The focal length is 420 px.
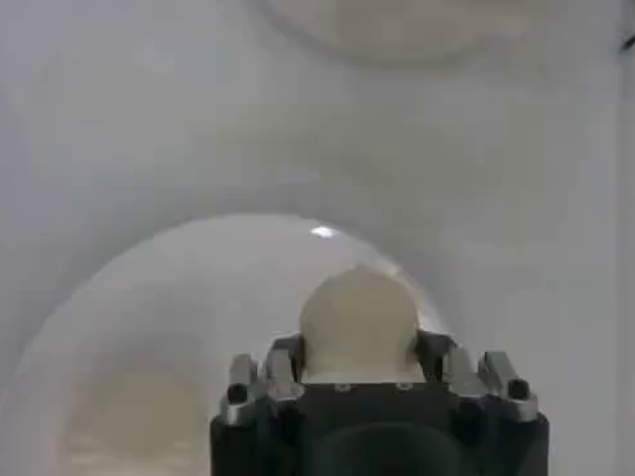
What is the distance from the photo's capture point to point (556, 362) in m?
0.366

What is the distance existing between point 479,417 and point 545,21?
17.01 inches

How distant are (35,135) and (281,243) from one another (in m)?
0.173

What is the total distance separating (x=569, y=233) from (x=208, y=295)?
1.081ft

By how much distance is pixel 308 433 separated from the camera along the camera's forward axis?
112 millimetres

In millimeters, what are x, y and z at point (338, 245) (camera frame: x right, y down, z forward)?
(15, 5, 298)

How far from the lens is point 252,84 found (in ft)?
1.061

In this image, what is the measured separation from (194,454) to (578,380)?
1.098 feet

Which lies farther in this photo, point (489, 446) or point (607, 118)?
point (607, 118)

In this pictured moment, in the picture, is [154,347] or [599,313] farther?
[599,313]

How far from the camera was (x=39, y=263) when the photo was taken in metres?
0.274

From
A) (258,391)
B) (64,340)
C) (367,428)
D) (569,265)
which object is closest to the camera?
(367,428)

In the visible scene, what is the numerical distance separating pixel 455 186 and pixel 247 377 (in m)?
0.277

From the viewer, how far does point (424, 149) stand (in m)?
0.355

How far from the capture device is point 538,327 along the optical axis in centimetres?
36.4

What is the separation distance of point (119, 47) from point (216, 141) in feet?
0.299

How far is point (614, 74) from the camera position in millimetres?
422

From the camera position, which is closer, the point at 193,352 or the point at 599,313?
the point at 193,352

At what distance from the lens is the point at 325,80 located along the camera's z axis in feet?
1.112

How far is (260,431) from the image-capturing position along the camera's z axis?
0.380 ft

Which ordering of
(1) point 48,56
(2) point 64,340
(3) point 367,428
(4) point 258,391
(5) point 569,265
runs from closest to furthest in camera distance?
1. (3) point 367,428
2. (4) point 258,391
3. (2) point 64,340
4. (1) point 48,56
5. (5) point 569,265

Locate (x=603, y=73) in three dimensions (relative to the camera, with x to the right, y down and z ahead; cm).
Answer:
(29.7, -17.1, 41.8)

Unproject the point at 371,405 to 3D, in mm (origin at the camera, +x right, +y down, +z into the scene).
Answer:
(16, 49, 121)
